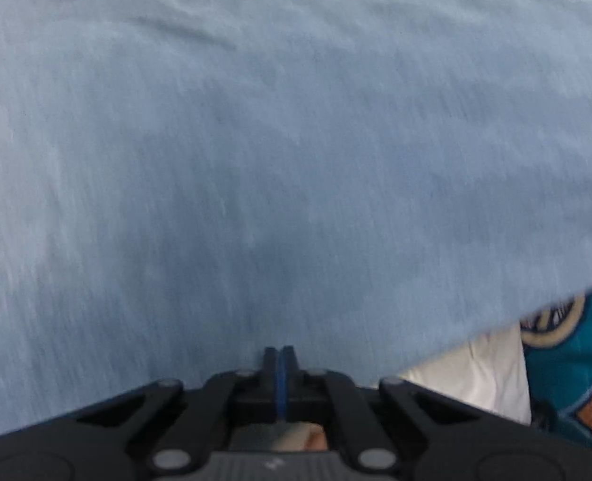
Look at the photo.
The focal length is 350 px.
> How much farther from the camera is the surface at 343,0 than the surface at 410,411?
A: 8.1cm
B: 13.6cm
B
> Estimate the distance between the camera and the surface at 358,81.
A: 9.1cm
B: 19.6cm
B
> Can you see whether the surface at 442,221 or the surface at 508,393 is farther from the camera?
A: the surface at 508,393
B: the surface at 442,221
A
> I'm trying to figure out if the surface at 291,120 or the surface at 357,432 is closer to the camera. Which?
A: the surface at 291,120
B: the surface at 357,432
B
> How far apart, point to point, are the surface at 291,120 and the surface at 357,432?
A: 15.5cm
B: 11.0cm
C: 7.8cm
A
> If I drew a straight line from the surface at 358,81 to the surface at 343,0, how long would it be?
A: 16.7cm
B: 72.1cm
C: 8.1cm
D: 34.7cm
C
